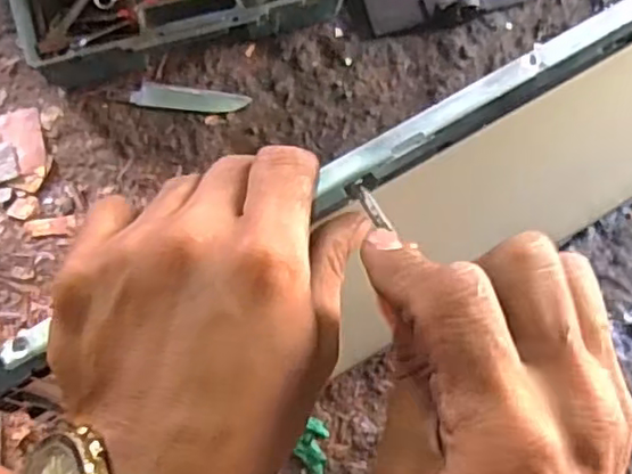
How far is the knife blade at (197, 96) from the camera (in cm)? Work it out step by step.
Opposite edges: (131, 92), (246, 107)
True size ≈ 15.4 cm
Size in pixels = √((246 − 131)² + (107 − 92)²) = 116 px
Focal length ≈ 690 px
Depth = focal length × true size ÷ size in pixels = 690 × 15.4 ÷ 116 = 91.6 cm
